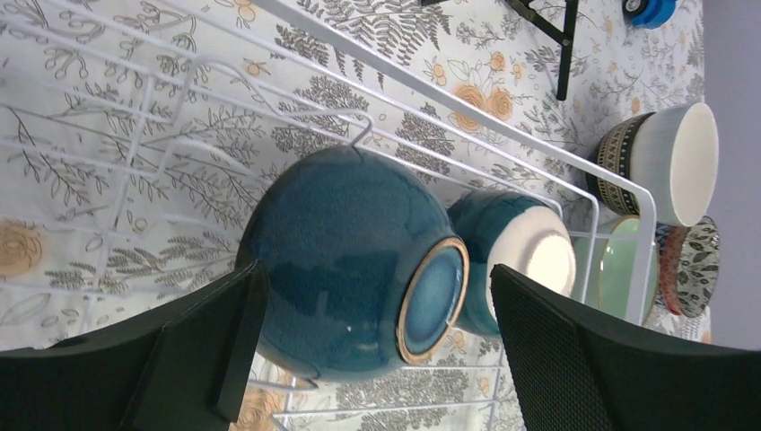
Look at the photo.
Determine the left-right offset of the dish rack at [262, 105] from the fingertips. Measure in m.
Left 0.073 m.
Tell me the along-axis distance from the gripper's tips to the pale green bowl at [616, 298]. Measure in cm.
Approximately 11.6 cm.
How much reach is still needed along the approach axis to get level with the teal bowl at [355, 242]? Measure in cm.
Approximately 0.9 cm.
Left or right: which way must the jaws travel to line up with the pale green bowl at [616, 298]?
Right.
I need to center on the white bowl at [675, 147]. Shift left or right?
Right.
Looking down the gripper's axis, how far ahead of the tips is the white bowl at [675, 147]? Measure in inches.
Approximately 7.1 in.
